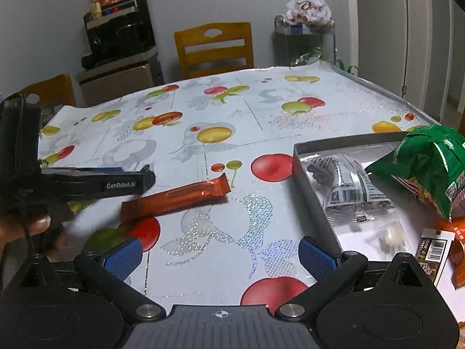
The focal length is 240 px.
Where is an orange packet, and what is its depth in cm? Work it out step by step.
Position in the image: (182, 197)
Opposite edges: (171, 189), (177, 210)
Span in pixels = sqrt((177 - 171)**2 + (210 - 189)**2) = 22 px
True span ~ 2.4 cm
Distance from the camera = focal length * true span / span in pixels = 240 * 2.4 / 22 = 26.2 cm
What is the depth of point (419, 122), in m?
0.29
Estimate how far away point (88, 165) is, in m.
0.37
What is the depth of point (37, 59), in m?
1.17
